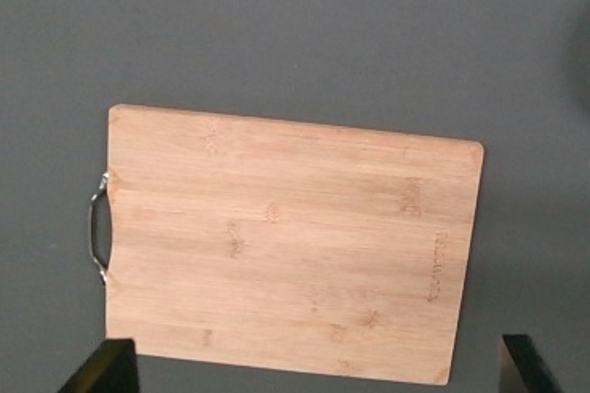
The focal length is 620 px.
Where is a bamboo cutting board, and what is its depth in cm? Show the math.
Pixel: (282, 246)
Edges: (112, 227), (465, 264)
Size in the image = √((465 − 112)² + (264 − 227)²) = 355 px
Actual size ≈ 32.4 cm
Depth = focal length × actual size ÷ size in the image = 620 × 32.4 ÷ 355 = 56.6 cm
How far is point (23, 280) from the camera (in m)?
0.584
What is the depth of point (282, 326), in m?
0.581
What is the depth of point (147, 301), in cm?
57.9
